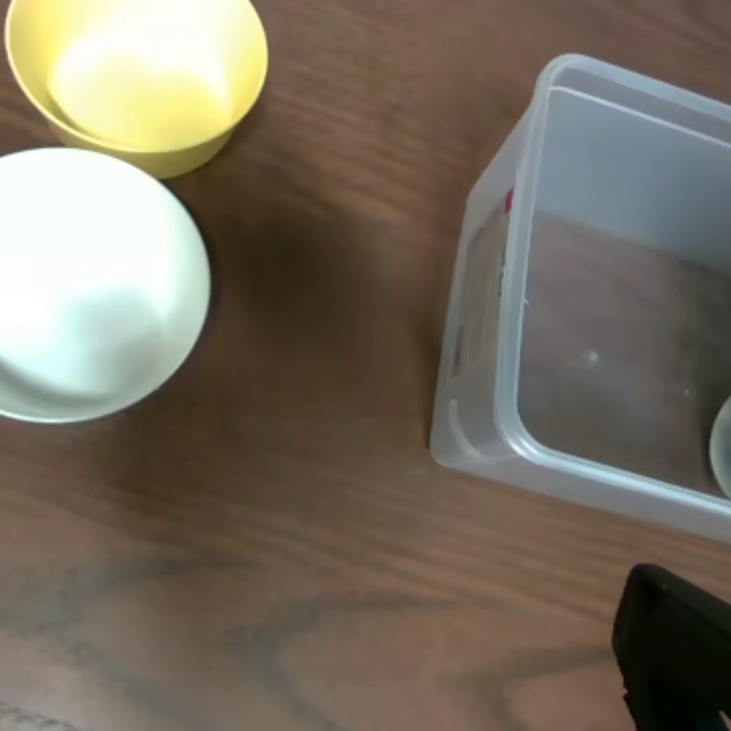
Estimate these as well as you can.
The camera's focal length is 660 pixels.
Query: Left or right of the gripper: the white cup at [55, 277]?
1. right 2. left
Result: 2
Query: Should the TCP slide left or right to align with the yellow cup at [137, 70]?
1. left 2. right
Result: 1
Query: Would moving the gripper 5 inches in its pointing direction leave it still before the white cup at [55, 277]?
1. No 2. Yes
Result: 2
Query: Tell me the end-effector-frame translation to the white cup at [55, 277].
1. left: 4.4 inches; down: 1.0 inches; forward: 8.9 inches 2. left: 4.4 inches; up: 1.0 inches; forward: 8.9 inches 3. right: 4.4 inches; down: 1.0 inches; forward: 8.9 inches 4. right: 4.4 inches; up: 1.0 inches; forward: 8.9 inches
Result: 1
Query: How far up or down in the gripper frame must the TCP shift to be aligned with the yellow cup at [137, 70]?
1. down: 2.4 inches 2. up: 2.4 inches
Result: 2
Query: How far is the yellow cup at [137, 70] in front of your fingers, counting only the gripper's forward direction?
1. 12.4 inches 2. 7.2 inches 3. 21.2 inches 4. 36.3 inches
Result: 1
